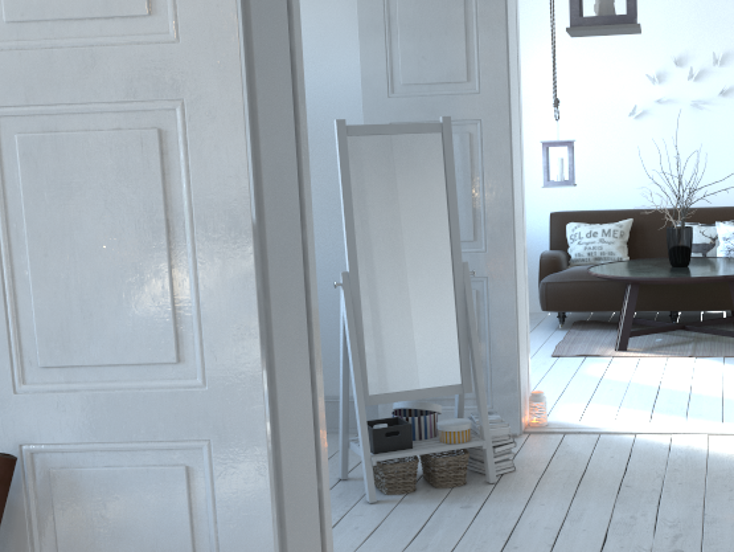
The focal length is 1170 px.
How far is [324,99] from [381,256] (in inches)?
47.9

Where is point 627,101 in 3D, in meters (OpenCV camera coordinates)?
(2.03, -1.37, 9.09)

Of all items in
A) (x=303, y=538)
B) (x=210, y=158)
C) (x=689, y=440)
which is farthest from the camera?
(x=689, y=440)

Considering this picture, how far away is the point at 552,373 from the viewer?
6950 mm

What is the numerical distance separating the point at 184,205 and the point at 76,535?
0.77 m

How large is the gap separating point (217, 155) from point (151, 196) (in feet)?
0.54

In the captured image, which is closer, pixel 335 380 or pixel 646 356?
pixel 335 380

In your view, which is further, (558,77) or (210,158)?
(558,77)

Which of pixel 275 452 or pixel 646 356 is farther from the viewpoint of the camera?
pixel 646 356

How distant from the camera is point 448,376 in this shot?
4.82 m

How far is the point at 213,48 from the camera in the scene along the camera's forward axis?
2.45 meters

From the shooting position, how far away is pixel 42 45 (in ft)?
8.21

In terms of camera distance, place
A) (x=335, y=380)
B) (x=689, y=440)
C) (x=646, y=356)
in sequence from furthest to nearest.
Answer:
(x=646, y=356), (x=335, y=380), (x=689, y=440)

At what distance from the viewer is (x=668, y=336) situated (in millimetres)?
8000

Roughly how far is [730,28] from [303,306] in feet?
22.9

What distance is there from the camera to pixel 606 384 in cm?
656

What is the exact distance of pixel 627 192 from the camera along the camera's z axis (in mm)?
9170

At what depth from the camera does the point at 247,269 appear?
8.18ft

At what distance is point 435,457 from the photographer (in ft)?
16.3

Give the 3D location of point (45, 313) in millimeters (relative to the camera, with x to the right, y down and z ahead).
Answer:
(-678, 81, 2567)

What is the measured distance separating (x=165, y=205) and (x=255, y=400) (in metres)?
0.45

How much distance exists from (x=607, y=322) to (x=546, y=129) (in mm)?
1652

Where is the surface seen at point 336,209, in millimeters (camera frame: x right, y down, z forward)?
(-142, -316, 5704)
